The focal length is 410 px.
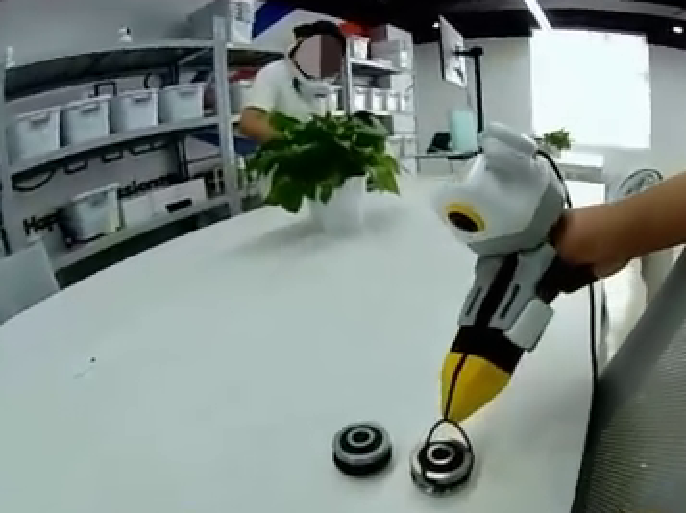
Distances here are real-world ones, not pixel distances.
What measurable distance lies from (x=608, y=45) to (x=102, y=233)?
238.49 inches

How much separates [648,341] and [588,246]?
0.12 metres

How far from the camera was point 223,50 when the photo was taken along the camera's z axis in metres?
2.42

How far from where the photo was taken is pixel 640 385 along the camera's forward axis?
246mm

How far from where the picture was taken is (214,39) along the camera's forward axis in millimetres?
2387

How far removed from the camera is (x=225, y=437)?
315 millimetres

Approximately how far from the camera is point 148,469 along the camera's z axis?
0.926 feet

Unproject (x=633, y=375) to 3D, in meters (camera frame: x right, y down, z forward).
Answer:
(0.241, 0.092, 0.266)

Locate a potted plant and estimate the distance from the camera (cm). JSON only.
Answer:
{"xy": [323, 164], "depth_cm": 90.5}

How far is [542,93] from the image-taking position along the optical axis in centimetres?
493.9

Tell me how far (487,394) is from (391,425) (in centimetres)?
9.9

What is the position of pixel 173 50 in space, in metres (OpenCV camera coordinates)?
(-1.164, -1.392, 2.288)

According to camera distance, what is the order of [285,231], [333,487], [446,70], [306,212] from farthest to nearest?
[446,70] → [306,212] → [285,231] → [333,487]

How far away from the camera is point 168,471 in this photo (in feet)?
0.91

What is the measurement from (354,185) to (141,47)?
1981 millimetres

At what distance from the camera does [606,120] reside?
14.831 ft

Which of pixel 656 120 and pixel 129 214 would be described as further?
pixel 656 120

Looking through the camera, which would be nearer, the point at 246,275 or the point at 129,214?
the point at 246,275
